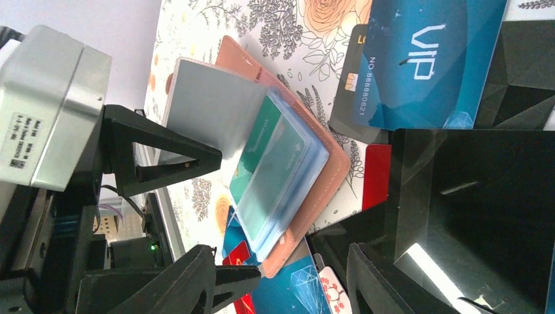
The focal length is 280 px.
Q: In the camera's frame, what displacement brings the red card at (x=378, y=150) to where the card holder at (x=235, y=60) is? Give left/right, up/down and forward/back. Report lengths in metres. Use signs: + is left and up and forward.
A: (0.079, 0.074, 0.092)
Q: i need to know: does the card holder at (x=235, y=60) go farther from the camera or closer to the camera when it's moved to the blue VIP card at (x=430, y=36)?
A: closer
Q: In the image, should the black card at (x=368, y=134) move up or down to reach the card holder at (x=235, y=60)?
A: up
Q: Going by the photo, to move the card holder at (x=235, y=60) to where the black card at (x=368, y=134) is, would you go right or left?
A: right
Q: Can you tell me if the card holder at (x=235, y=60) is right or left of the blue VIP card at (x=430, y=36) in this shot?
A: left
Q: Does moving the card holder at (x=235, y=60) to where the black card at (x=368, y=134) is mean moving it farther from the camera or closer to the camera?
A: closer
Q: Compared with the blue VIP card at (x=430, y=36), is the black card at (x=368, y=134) down or up in the picture?
A: down
